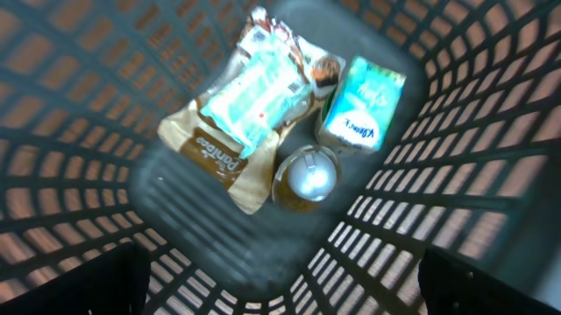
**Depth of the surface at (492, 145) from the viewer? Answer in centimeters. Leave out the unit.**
17.9

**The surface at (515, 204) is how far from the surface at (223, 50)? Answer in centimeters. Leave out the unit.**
30.9

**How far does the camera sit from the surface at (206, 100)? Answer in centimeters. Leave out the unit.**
31.2

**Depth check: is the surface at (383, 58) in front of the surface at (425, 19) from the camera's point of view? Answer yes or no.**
No.

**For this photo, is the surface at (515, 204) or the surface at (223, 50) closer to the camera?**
surface at (515, 204)

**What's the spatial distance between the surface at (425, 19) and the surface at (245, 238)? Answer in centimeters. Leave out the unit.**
31.5

